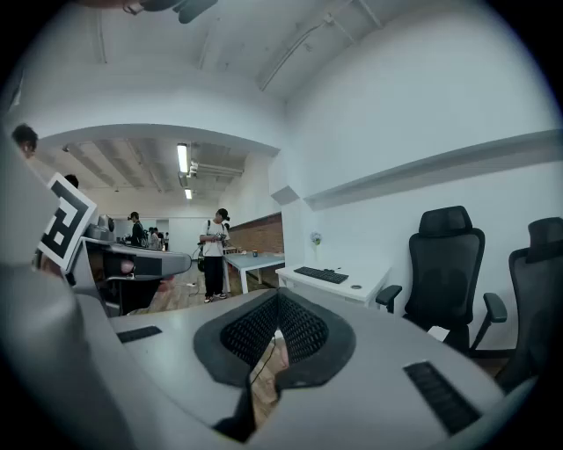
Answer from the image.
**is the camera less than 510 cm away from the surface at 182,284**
Yes

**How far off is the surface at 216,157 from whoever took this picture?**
About 298.6 cm

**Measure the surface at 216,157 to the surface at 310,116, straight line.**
About 260.8 cm

